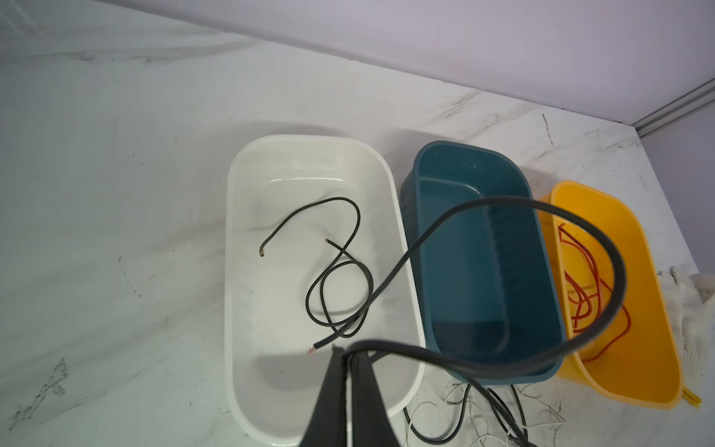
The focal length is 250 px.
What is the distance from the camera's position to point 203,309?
0.804 ft

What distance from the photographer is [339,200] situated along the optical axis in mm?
313

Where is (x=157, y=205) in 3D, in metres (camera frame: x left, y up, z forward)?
(0.203, 0.014, 0.264)

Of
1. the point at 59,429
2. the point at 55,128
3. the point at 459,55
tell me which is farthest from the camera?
the point at 459,55

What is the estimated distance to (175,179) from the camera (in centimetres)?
27.7

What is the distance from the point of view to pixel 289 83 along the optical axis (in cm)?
35.7

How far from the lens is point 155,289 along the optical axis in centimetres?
24.0

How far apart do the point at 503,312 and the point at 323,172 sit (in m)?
0.282

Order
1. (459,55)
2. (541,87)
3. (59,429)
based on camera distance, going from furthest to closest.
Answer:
(541,87), (459,55), (59,429)

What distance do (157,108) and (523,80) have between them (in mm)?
609

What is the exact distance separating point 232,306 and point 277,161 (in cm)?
14.6

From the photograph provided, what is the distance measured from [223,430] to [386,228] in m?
0.229

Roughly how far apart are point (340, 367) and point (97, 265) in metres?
0.280

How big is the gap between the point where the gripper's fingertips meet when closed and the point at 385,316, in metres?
0.192

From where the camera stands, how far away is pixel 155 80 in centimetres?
30.7

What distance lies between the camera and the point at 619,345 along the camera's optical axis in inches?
13.36

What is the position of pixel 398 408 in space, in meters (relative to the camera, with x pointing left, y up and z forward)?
(-0.038, -0.142, 0.202)

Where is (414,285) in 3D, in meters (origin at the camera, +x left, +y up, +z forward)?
(-0.063, -0.061, 0.252)

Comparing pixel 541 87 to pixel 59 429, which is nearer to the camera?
pixel 59 429

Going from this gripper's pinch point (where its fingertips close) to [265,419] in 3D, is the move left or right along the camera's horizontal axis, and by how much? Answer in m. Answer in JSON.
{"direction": "left", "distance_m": 0.064}

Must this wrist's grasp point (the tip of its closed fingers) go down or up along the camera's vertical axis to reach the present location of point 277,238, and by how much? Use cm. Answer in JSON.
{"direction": "up", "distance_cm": 3.2}

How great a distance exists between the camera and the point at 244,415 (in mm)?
177

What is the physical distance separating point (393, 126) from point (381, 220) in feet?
0.552

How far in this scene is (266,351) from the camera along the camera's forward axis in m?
0.245

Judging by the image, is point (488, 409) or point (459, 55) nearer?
point (488, 409)

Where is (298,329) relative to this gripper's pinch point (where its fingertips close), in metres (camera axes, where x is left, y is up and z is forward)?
(0.053, -0.054, 0.164)

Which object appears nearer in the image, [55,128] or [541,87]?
[55,128]
